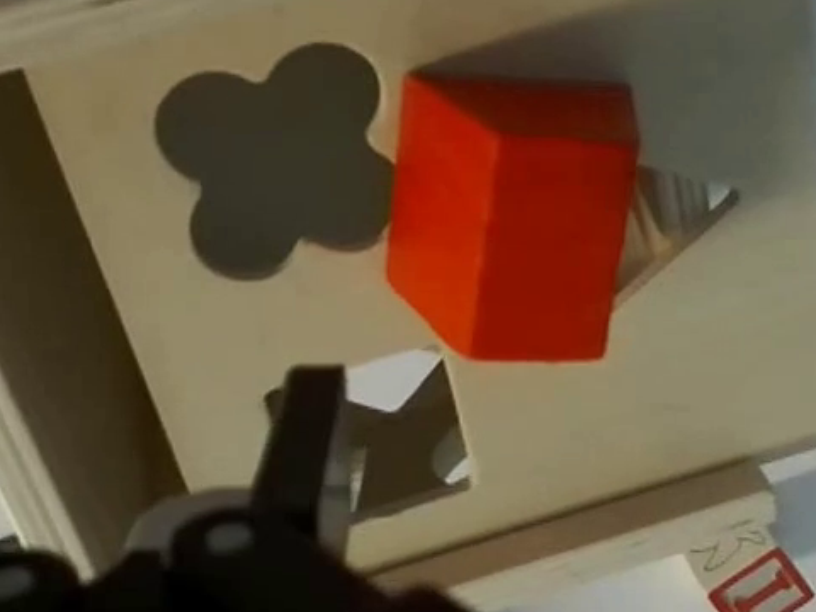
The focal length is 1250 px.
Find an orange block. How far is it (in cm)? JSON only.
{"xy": [517, 145], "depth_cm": 18.8}
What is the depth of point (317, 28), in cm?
20.4
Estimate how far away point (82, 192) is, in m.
0.208
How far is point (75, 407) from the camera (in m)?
0.225
